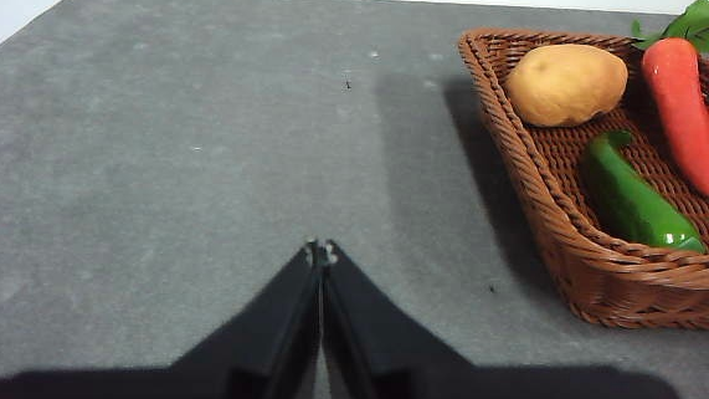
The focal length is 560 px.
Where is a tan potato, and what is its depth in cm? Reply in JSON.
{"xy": [565, 82], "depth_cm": 40.6}
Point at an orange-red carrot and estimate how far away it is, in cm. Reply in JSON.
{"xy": [682, 108], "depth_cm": 39.4}
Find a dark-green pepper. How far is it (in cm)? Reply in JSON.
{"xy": [631, 197], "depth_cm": 31.4}
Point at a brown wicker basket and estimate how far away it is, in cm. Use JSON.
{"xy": [611, 276], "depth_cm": 24.1}
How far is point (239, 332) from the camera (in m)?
0.088
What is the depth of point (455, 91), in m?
0.519
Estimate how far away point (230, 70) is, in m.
0.529
